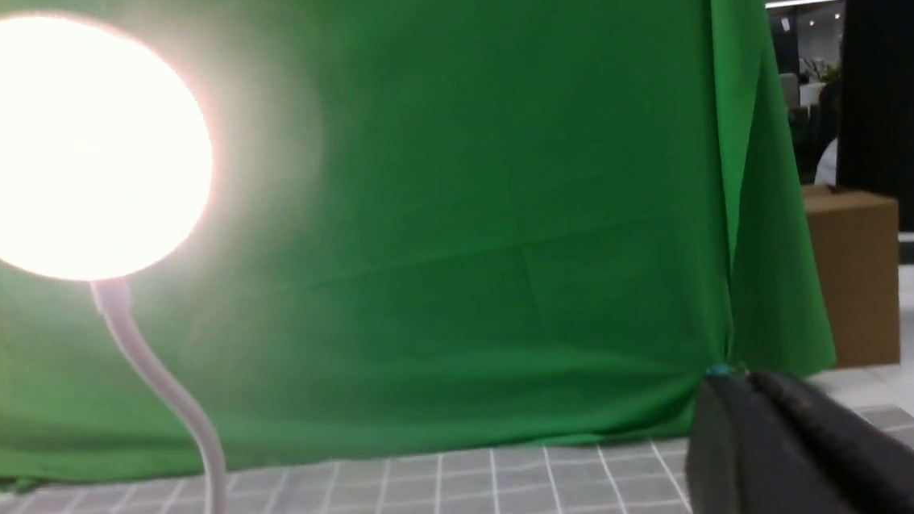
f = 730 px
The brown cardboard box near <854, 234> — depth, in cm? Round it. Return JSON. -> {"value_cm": 75}
